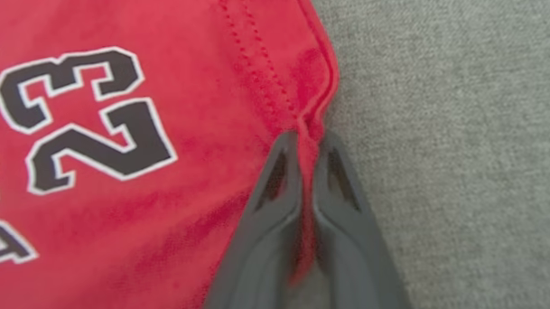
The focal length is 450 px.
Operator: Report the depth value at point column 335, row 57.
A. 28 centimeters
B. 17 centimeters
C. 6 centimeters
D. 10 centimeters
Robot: D. 10 centimeters
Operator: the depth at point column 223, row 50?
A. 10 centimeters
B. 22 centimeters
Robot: A. 10 centimeters
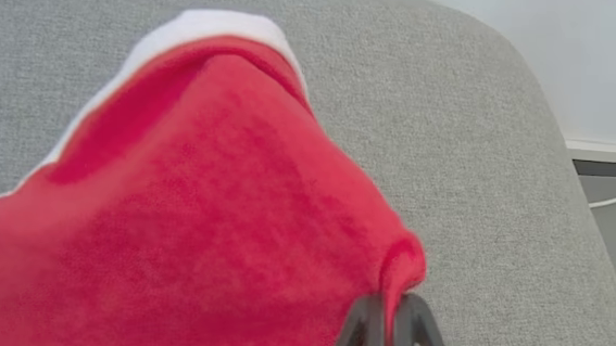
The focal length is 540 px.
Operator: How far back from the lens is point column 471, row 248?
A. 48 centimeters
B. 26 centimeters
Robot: B. 26 centimeters
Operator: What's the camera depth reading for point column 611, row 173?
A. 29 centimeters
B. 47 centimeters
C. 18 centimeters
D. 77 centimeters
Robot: D. 77 centimeters
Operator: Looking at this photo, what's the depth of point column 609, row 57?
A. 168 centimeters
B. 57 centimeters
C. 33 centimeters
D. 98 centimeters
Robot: B. 57 centimeters
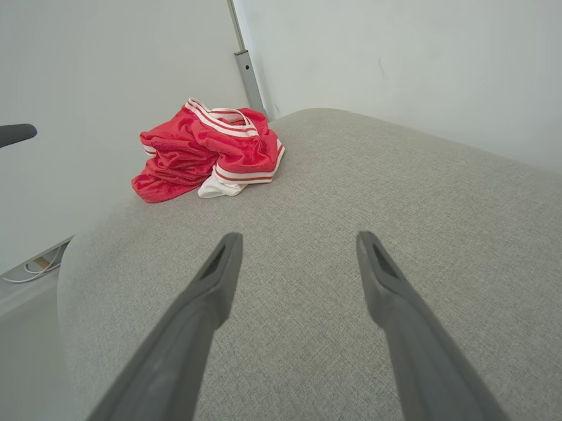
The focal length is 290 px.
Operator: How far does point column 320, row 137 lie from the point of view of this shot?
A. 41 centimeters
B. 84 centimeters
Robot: A. 41 centimeters
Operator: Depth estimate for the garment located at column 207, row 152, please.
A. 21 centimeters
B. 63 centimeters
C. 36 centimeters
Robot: C. 36 centimeters
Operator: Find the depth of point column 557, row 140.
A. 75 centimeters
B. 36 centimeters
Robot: B. 36 centimeters
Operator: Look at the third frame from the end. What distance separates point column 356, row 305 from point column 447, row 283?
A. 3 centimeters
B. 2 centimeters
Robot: A. 3 centimeters
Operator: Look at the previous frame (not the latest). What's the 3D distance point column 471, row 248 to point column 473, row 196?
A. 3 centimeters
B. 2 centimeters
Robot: A. 3 centimeters
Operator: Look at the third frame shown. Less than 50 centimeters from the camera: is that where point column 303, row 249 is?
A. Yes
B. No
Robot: A. Yes
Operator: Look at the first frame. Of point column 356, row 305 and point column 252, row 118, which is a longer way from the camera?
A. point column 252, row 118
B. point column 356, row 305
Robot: A. point column 252, row 118
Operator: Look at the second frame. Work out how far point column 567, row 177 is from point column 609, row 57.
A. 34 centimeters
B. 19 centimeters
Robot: A. 34 centimeters
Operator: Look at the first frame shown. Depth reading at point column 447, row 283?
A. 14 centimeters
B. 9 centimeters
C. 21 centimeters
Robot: B. 9 centimeters
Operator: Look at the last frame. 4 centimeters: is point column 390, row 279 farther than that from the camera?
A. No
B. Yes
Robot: B. Yes
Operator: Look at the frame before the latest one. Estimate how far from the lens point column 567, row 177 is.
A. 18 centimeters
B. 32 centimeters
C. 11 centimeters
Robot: B. 32 centimeters
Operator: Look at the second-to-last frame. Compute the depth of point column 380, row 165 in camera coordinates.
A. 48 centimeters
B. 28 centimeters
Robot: B. 28 centimeters
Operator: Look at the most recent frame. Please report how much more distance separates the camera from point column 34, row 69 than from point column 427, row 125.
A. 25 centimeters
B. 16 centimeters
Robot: B. 16 centimeters
